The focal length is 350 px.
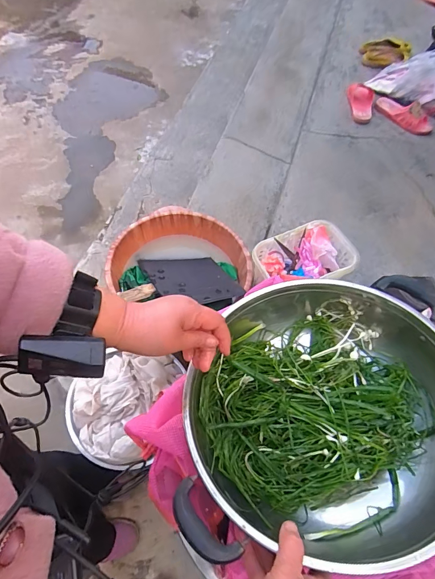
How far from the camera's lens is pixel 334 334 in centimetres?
51.8

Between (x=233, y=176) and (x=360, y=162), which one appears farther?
(x=233, y=176)

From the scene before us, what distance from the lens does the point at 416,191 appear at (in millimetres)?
1149

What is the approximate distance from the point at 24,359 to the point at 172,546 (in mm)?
984

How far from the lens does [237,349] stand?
0.516m

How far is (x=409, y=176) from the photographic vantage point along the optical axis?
1.182 metres

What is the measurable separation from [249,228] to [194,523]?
1038 mm

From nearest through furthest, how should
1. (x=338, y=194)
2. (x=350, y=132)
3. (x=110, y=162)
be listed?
(x=338, y=194), (x=350, y=132), (x=110, y=162)

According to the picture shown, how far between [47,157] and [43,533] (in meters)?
1.904

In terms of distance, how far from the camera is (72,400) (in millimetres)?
904

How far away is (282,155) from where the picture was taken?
1.386 meters

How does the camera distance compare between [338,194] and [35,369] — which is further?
[338,194]

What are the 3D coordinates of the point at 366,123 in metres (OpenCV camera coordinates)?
(0.541, -0.601, 1.300)

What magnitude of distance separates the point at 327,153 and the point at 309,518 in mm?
1121

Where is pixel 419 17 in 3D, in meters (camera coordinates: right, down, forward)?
(0.955, -1.285, 1.710)

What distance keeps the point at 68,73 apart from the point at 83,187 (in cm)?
93.4

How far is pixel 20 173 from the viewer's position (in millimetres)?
1711

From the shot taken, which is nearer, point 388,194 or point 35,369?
point 35,369

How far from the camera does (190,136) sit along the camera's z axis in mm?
1665

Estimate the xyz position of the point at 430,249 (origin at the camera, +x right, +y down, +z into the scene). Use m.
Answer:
(0.617, -0.114, 1.024)

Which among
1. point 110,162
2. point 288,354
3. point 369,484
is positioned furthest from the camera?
point 110,162

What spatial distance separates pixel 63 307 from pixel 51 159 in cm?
175.5

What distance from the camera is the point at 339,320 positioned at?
0.530 metres
